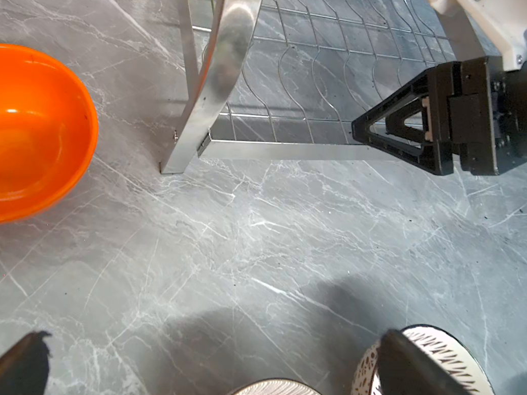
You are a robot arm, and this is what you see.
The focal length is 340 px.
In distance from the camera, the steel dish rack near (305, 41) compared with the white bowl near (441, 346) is farther.
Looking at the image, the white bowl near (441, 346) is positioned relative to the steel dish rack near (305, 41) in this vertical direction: down.
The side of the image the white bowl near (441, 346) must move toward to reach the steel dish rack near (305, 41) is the left.
